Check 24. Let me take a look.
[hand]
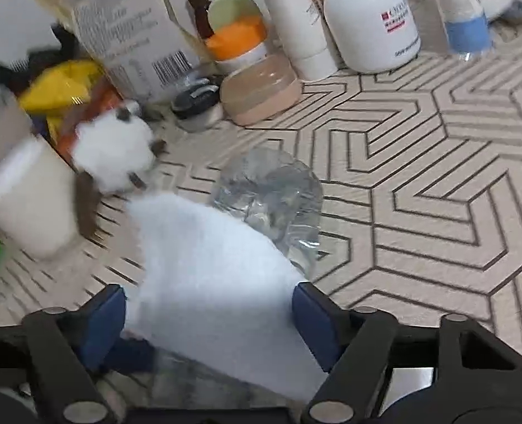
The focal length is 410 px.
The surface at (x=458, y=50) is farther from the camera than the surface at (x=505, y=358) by 8.3 in.
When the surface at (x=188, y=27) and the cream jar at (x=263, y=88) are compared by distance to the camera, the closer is the cream jar at (x=263, y=88).
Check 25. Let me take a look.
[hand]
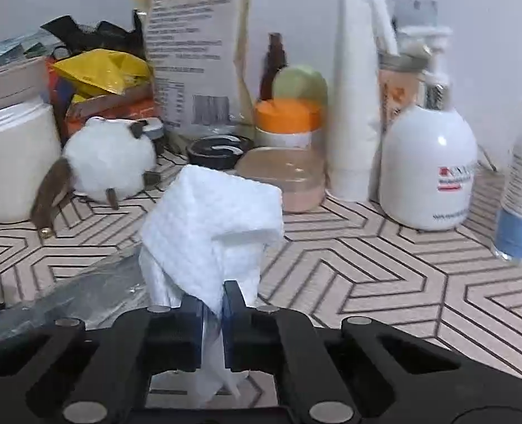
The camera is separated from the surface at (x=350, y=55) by 10.9 in.
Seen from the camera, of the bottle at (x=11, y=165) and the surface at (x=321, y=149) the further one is the surface at (x=321, y=149).
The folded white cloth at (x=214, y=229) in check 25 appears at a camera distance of 5.4 in.
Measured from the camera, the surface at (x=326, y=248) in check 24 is 8.9 in away.
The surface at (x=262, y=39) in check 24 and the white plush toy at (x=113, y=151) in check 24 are 7.1 in apart.
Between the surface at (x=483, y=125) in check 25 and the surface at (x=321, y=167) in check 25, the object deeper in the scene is the surface at (x=483, y=125) in check 25.
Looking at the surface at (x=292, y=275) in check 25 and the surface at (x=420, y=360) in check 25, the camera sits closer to the surface at (x=420, y=360) in check 25.
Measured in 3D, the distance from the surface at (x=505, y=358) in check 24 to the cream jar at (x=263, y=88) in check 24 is 11.9 in.
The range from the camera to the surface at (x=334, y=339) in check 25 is 3.5 in.
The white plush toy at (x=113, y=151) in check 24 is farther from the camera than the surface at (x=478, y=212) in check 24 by 6.1 in.
